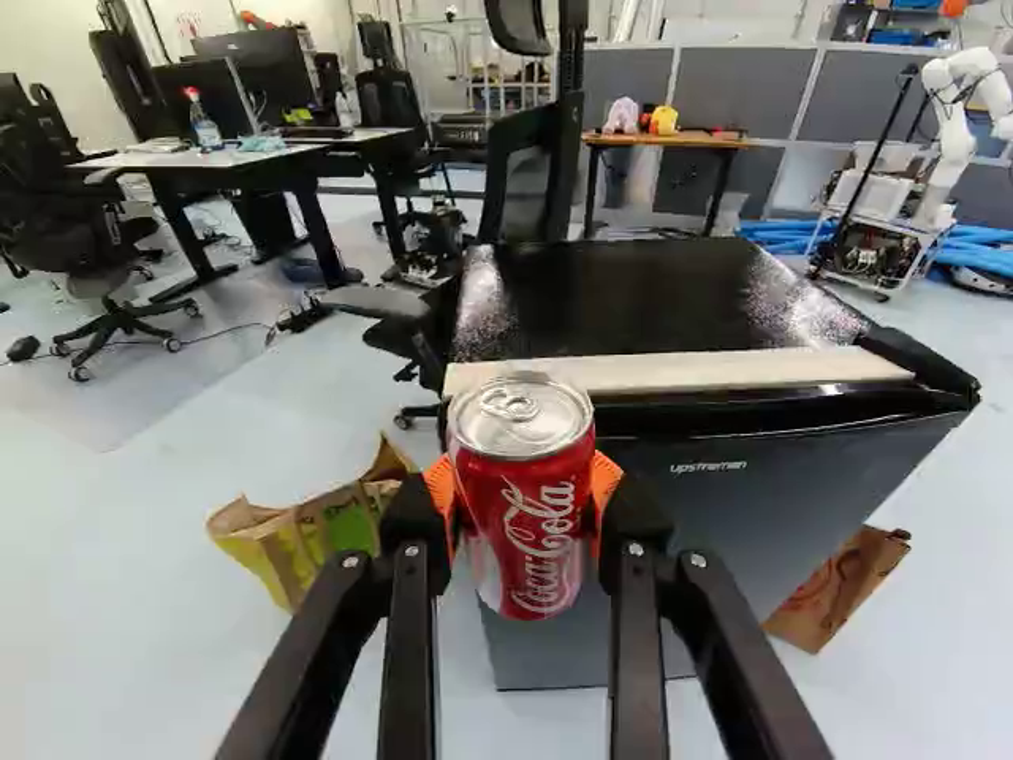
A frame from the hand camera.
Query: What's the span of the red cola can near [523, 428] along its longest direction? A rough figure will do.
Result: ~11 cm
Query: Judging by the image, how wide do you think the red cola can near [523, 428] is? A rough figure will do.
Result: ~5 cm
Query: Depth of the red cola can near [523, 428] from the viewer? A rough figure will do.
Result: ~14 cm
